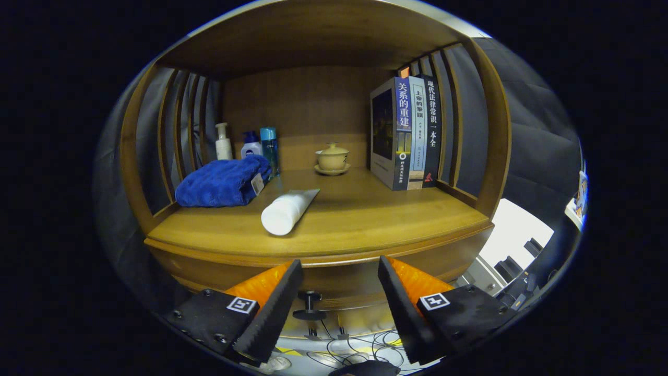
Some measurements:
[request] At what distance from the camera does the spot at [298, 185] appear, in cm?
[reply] 35.6 centimeters
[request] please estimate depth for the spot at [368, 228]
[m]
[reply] 0.201 meters
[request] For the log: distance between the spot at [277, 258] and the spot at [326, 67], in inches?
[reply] 20.6 inches
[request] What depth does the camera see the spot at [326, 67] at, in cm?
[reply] 34.9 centimeters
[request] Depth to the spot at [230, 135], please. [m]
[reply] 0.407 meters
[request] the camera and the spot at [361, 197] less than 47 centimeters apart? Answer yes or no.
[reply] Yes
